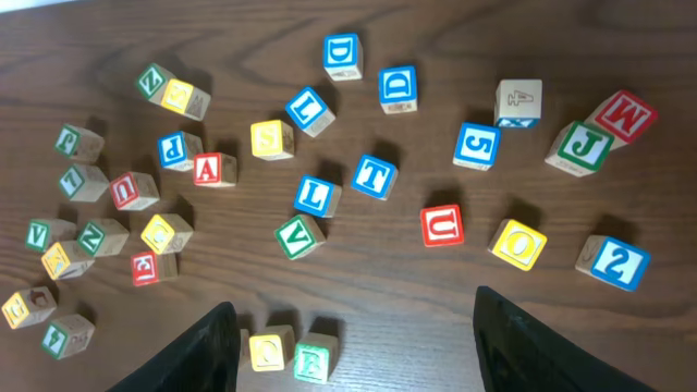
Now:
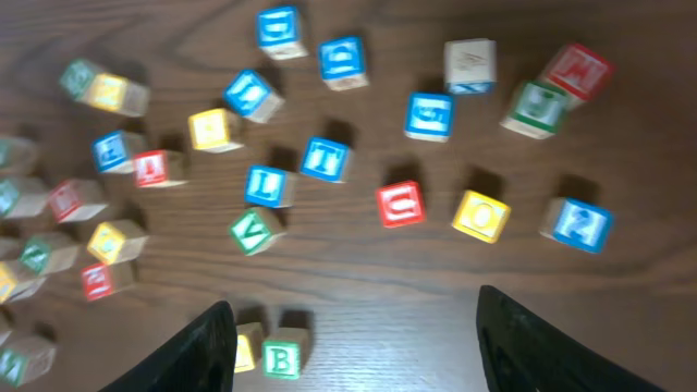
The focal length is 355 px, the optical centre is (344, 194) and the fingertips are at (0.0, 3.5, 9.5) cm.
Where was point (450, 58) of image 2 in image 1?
[501, 94]
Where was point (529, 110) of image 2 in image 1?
[573, 148]
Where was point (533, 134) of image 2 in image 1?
[573, 171]
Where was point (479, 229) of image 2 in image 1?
[516, 256]
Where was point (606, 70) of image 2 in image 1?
[650, 116]
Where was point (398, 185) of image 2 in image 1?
[441, 207]
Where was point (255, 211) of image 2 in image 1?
[301, 218]
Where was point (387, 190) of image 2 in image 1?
[430, 210]
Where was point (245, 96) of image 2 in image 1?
[304, 111]
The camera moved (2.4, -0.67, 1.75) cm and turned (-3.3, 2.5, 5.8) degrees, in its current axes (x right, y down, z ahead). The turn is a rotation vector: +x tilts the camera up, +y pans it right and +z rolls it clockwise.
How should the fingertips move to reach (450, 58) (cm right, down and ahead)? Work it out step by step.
Same point in image 1: (501, 94)
Lens distortion: small
Without the rotation = (501, 94) rotated by (3.3, -2.5, -5.8) degrees = (474, 59)
Shift in x = 474 - 450 = 24 px
Pixels from centre = 474 - 344 = 130 px
Depth = (focal length * move right - pixels from centre * move ahead) / shift = (355 * 2.4 - 130 * 1.75) / 24 = (852 - 227.5) / 24 = 624.5 / 24 = 26.0 cm
Right of the camera = (x - centre x) * depth / focal length = (450 - 344) * 26.0 / 355 = 7.8 cm
Down from the camera = (y - centre y) * depth / focal length = (58 - 194) * 26.0 / 355 = -10.0 cm
From the fingertips = (right, down, depth) - fingertips = (7.8, -10.0, 26.0) - (0.0, 3.5, 9.5) = (7.8, -13.5, 16.5) cm
Between the fingers? no
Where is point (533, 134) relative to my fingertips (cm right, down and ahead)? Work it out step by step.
Same point in image 1: (573, 171)
Lens distortion: small, but the shift is too small to rely on once the turn is undone
Depth ≈ 26.7 cm
Right of the camera = (x - centre x) * depth / focal length = (533 - 344) * 26.7 / 355 = 14.2 cm
Down from the camera = (y - centre y) * depth / focal length = (134 - 194) * 26.7 / 355 = -4.5 cm
From the fingertips = (right, down, depth) - fingertips = (14.2, -4.5, 26.7) - (0.0, 3.5, 9.5) = (14.2, -8.0, 17.2) cm
Between the fingers? no
